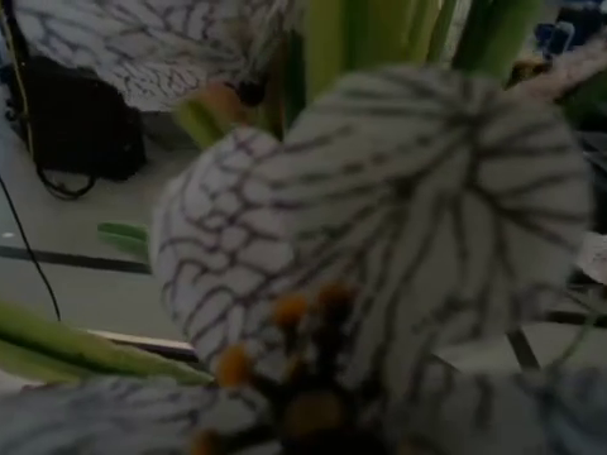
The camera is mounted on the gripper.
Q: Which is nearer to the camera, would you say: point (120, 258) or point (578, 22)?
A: point (120, 258)
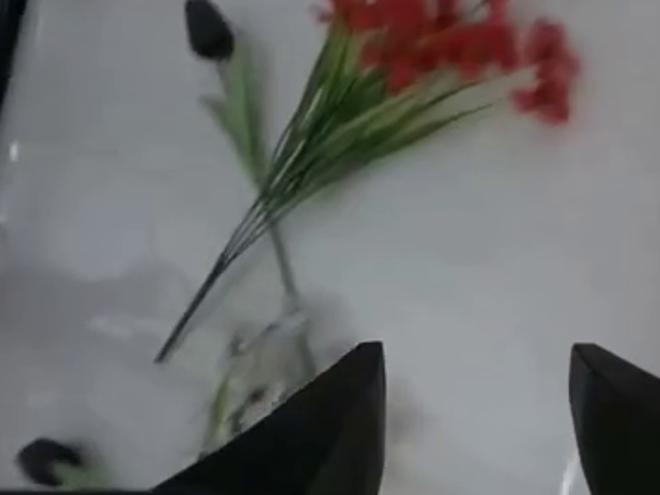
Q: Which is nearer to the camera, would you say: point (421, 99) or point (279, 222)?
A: point (421, 99)
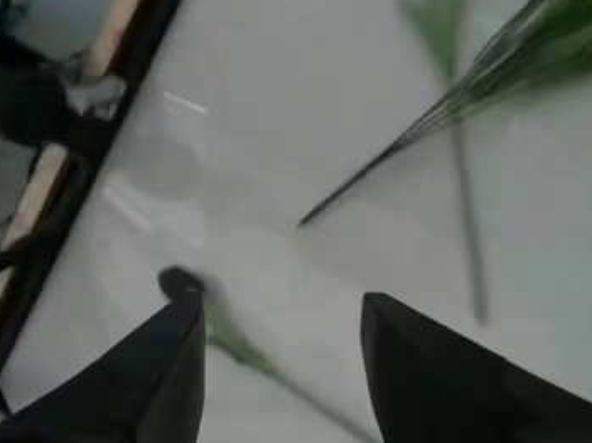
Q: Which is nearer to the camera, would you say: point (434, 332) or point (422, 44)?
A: point (434, 332)
